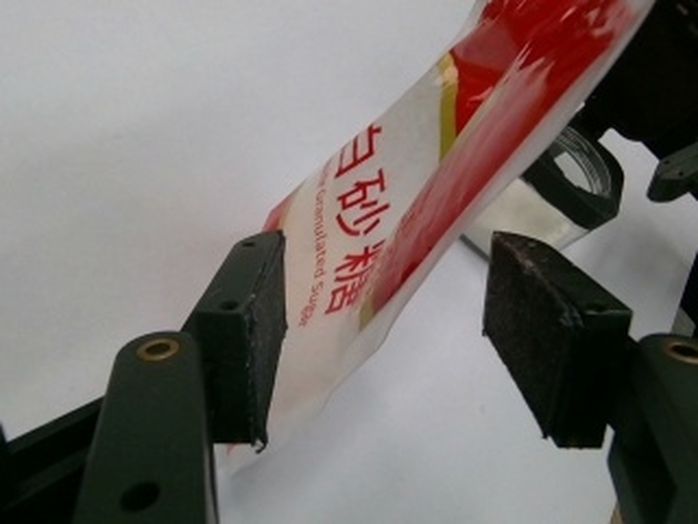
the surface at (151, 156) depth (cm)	25
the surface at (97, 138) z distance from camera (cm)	24
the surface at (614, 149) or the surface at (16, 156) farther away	surface at (614, 149)
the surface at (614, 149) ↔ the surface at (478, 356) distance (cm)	35
